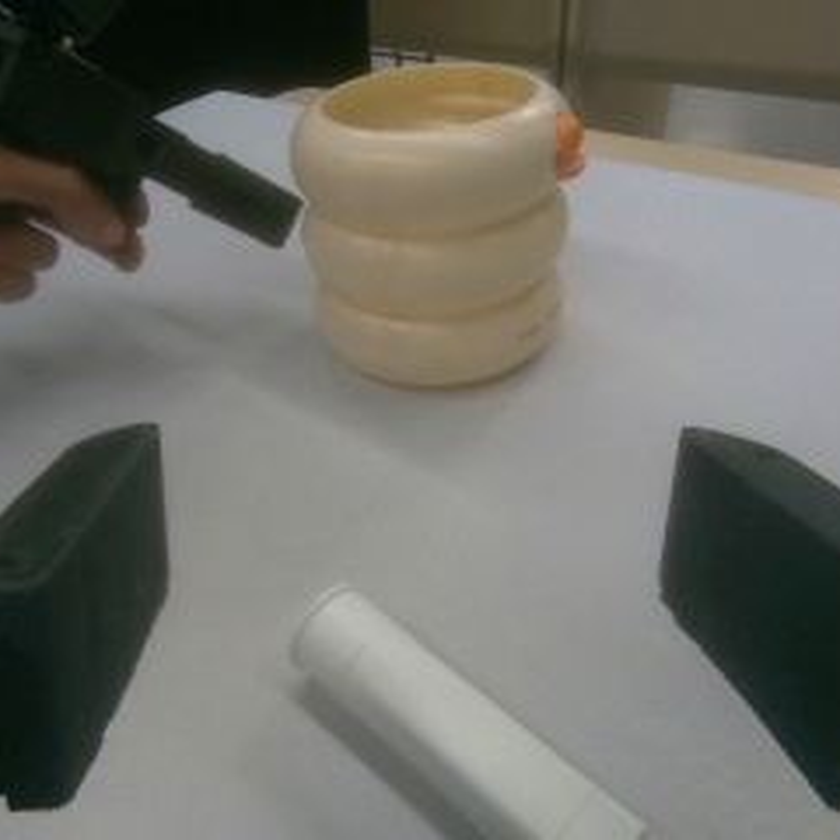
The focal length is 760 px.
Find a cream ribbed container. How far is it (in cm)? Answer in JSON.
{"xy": [425, 141], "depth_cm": 24.4}
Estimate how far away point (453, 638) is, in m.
0.213
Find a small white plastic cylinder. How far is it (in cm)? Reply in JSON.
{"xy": [519, 792], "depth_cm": 15.9}
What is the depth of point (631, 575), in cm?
22.3
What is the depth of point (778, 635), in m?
0.080
